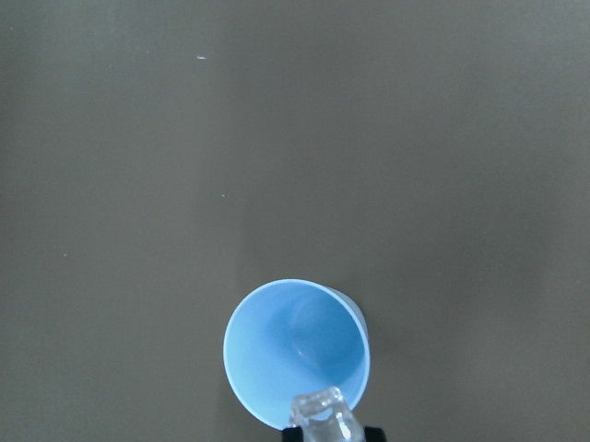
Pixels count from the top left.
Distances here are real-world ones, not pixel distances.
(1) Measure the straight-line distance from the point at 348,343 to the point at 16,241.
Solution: 12.1 inches
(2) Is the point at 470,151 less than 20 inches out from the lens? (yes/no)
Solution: Yes
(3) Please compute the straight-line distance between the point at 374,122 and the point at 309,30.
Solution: 3.5 inches
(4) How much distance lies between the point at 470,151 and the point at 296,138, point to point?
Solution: 4.8 inches
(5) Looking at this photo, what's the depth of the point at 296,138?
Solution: 12.5 inches
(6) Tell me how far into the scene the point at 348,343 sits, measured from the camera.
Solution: 11.3 inches
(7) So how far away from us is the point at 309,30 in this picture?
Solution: 12.7 inches
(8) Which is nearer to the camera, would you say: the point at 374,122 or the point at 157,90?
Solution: The point at 374,122
